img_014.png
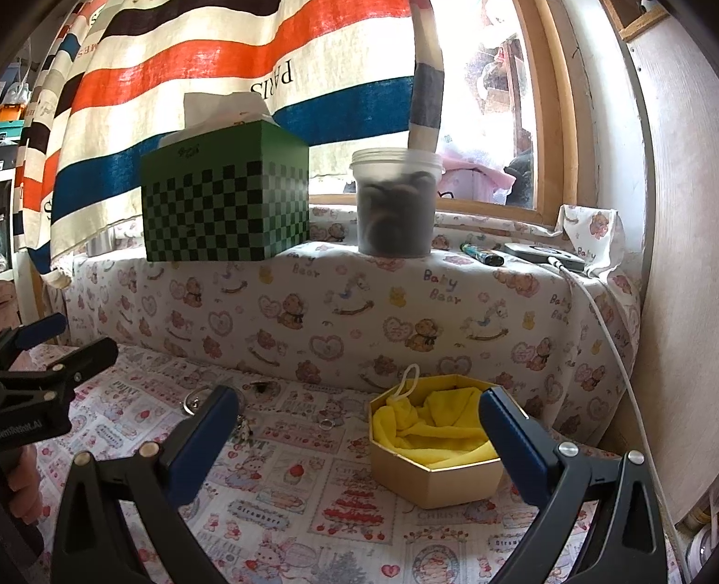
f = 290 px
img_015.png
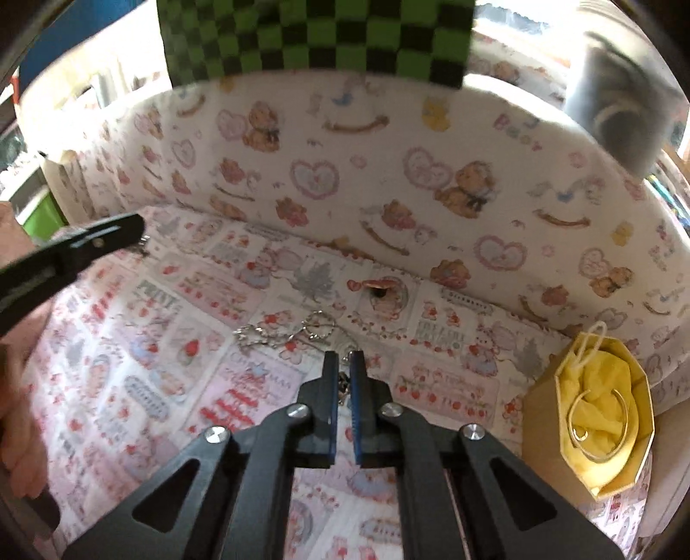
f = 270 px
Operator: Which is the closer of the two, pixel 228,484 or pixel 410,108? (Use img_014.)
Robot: Pixel 228,484
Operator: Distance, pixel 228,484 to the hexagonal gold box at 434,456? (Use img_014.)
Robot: Around 6.0 inches
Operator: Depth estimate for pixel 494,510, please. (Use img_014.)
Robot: Around 5.5 inches
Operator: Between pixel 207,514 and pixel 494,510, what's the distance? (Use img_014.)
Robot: Around 7.9 inches
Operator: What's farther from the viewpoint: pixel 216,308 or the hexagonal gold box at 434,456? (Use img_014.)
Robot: Pixel 216,308
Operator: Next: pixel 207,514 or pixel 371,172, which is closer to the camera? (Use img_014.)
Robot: Pixel 207,514
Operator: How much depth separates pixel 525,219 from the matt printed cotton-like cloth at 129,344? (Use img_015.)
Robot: Around 1.0 inches
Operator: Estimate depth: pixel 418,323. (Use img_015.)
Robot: Around 6.9 inches
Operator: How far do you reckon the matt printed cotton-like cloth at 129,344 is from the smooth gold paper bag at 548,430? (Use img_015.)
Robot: Around 11.3 inches
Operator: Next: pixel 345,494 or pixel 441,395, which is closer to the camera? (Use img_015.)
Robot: Pixel 345,494
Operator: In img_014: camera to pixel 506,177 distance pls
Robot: Around 15.9 inches
